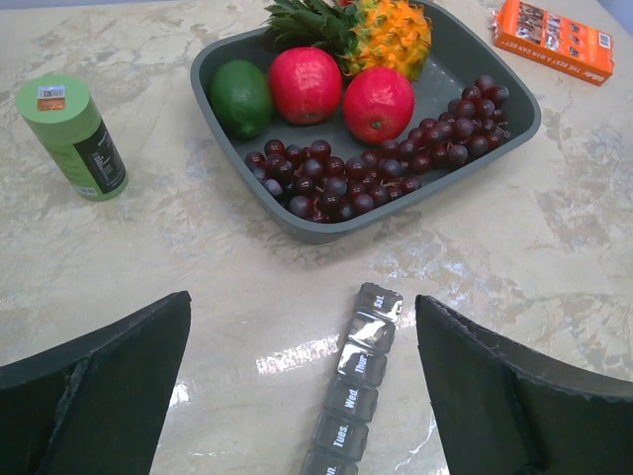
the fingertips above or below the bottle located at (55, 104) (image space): Below
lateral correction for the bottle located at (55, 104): Left
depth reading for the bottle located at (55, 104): 0.285 meters
